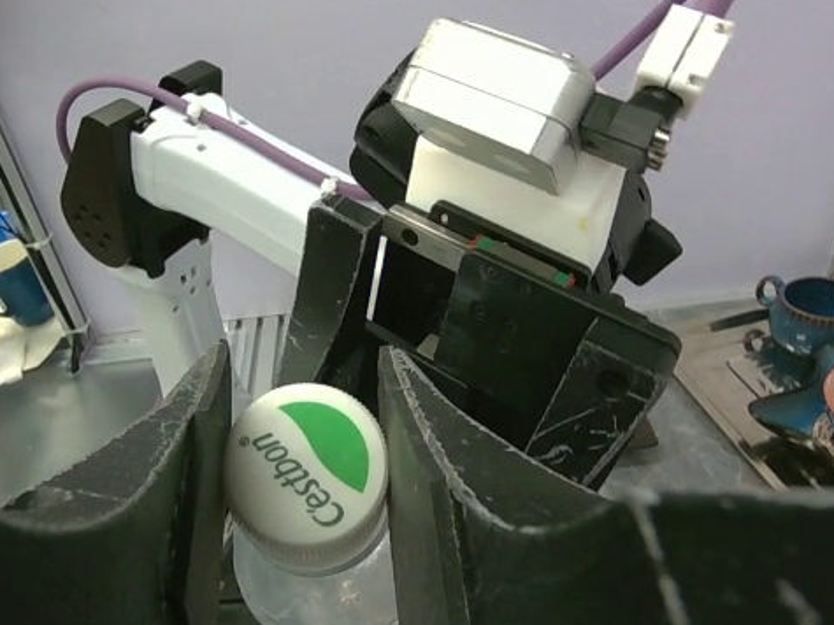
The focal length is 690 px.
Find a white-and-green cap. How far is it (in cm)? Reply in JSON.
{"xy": [308, 457], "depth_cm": 12.6}
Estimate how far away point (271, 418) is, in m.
0.13
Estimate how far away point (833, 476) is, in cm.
61.5
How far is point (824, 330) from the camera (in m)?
0.70
